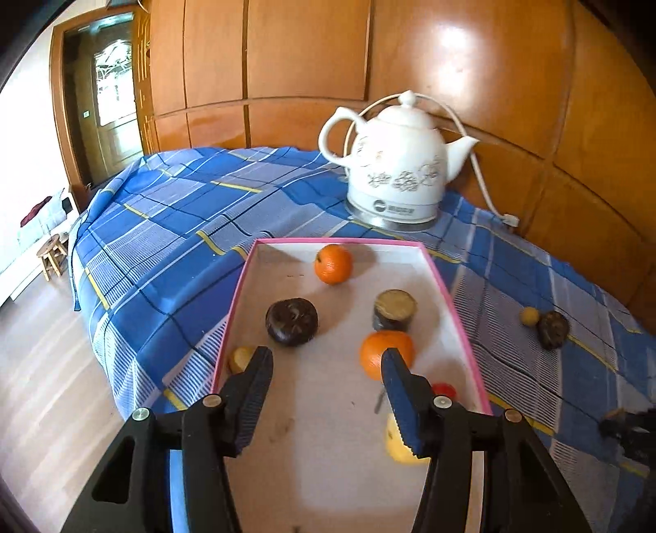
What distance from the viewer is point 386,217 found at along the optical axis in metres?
0.335

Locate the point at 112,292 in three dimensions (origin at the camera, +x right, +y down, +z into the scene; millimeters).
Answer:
(-272, 9, 235)

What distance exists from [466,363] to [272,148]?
25.86 inches

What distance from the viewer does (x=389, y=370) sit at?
10.1 cm

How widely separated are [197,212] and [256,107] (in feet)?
1.390

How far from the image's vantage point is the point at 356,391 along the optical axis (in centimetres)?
17.5

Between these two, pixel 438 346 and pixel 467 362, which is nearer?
pixel 467 362

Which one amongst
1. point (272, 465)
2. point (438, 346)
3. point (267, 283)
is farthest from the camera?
point (267, 283)

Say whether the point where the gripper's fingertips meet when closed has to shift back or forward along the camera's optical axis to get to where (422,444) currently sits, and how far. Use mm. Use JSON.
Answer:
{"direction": "back", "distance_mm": 70}

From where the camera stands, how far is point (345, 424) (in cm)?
15.7

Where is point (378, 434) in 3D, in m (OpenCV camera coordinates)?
(0.036, 0.103, 0.151)

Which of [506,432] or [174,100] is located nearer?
[506,432]

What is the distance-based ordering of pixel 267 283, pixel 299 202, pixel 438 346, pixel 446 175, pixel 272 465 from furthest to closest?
pixel 299 202
pixel 446 175
pixel 267 283
pixel 438 346
pixel 272 465

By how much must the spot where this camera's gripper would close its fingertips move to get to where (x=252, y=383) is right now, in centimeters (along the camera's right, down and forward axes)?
(-2.7, 0.1, -4.6)

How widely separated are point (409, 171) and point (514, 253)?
0.226 metres

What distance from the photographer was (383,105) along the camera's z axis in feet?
1.322

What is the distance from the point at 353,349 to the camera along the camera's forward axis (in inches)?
7.92

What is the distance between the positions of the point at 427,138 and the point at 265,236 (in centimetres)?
24.3

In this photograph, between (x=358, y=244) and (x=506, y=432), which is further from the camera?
(x=358, y=244)

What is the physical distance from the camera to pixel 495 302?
0.806 ft

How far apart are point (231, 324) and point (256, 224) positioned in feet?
0.606

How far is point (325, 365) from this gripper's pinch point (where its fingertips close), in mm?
66

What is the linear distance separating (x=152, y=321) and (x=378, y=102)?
1.693ft

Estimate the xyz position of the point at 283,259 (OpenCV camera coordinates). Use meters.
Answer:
(-0.047, -0.029, 0.273)

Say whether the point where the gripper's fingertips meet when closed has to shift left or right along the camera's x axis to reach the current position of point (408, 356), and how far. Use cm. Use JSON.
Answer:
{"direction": "right", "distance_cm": 5.6}

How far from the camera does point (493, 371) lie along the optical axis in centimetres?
18.6

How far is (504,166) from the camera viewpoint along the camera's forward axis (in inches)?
13.54
